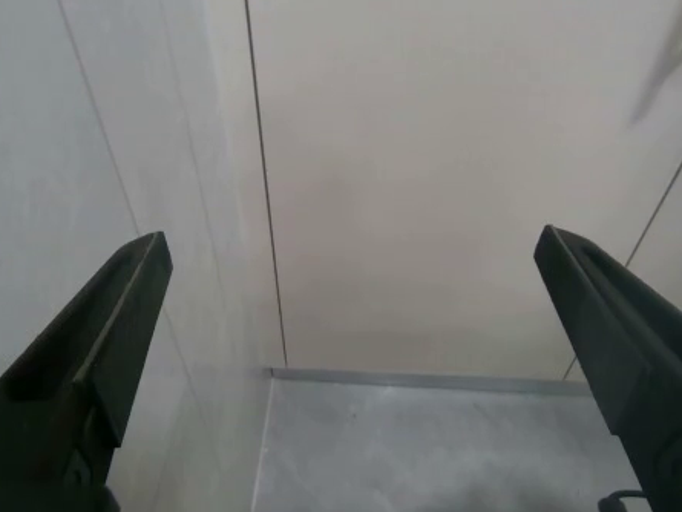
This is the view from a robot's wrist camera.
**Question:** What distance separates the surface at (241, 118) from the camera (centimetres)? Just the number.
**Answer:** 44.3

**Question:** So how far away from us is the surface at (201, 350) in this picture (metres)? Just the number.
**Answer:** 0.408

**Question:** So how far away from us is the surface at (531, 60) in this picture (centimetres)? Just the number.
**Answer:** 40.8

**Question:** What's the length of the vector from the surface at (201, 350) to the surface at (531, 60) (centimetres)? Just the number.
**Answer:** 35.5

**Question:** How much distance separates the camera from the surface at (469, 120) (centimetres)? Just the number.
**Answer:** 44.6

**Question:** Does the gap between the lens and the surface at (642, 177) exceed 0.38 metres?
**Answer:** Yes.

